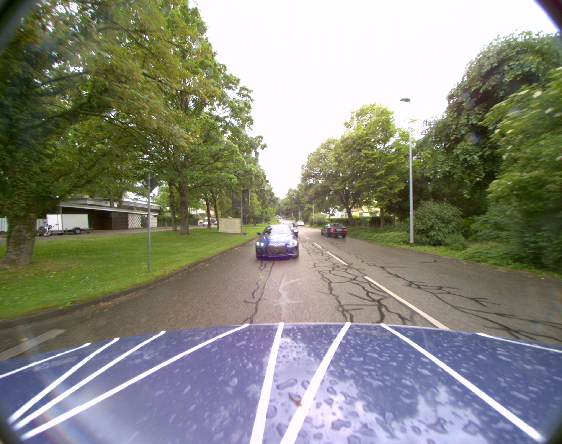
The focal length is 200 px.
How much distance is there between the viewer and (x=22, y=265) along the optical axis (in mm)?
5899

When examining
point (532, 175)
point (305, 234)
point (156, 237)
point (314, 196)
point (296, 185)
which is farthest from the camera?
point (296, 185)

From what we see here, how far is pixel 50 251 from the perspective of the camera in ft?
30.6

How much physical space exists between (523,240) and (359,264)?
471 cm

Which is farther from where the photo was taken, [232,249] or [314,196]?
[314,196]

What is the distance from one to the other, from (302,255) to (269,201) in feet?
126

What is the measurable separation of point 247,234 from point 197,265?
46.7 feet

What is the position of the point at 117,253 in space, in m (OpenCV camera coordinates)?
(-7.87, 1.41, 9.45)

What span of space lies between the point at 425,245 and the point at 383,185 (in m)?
6.63

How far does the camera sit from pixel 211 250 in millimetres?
11232

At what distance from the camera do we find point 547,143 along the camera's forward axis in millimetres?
5423

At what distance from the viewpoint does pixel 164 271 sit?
6787mm

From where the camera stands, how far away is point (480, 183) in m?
12.6

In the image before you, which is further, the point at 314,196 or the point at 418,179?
the point at 314,196

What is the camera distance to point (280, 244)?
7.98m

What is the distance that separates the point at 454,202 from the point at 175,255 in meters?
20.4

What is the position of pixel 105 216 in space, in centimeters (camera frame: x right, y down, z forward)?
(-2710, -114, 3035)

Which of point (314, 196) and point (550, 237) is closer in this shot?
point (550, 237)

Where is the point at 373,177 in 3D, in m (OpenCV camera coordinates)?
(6.91, -3.53, 14.86)

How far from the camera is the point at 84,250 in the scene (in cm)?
993

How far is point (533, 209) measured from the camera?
523 cm

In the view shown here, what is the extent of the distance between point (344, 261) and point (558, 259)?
5.54 m

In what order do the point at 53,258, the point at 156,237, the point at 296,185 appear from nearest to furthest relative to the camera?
the point at 53,258 < the point at 156,237 < the point at 296,185
